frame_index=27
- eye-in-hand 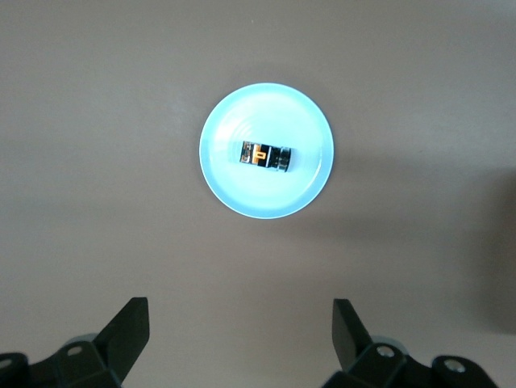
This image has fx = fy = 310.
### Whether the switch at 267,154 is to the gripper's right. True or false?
true

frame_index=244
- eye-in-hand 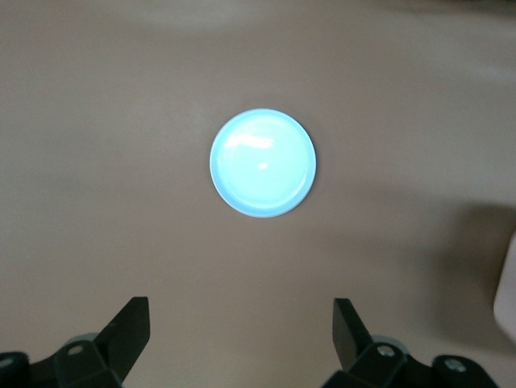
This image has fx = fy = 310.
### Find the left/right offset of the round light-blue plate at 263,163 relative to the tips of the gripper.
Around 0.014 m right.

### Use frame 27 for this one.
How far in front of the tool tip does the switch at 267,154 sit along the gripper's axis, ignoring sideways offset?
Roughly 0.260 m.

